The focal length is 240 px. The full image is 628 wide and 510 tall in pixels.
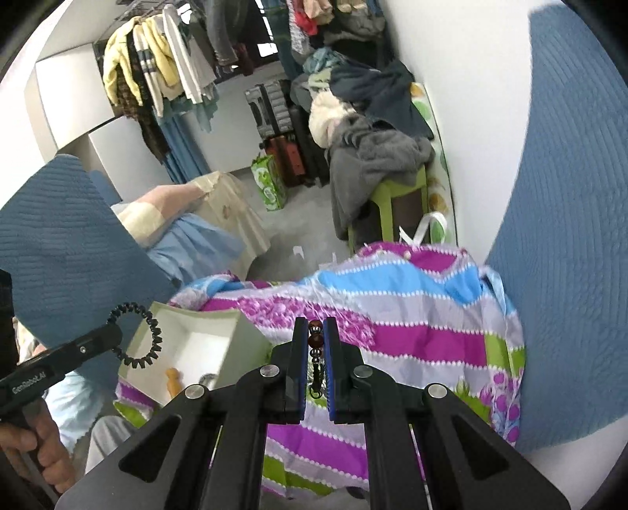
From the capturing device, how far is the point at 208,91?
1.17m

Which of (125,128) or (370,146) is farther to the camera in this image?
(125,128)

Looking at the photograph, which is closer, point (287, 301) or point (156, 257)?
point (287, 301)

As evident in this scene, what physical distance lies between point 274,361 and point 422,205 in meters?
0.89

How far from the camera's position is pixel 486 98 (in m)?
0.31

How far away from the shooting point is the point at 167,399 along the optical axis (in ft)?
1.18

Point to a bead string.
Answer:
[315,345]

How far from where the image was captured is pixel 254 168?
141.4cm

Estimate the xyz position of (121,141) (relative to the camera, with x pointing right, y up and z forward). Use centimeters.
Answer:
(-185.1, 117.3, 156.2)

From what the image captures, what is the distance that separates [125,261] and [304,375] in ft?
1.86

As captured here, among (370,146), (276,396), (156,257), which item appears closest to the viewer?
(276,396)

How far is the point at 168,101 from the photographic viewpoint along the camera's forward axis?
52.61 inches

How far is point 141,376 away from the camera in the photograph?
0.35 metres

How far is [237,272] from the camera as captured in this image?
982 mm

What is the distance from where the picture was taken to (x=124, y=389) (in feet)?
1.00

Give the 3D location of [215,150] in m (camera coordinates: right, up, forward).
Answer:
(-1.039, 1.194, 2.241)

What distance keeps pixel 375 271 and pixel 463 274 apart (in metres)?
0.17

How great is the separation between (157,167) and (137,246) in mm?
2250
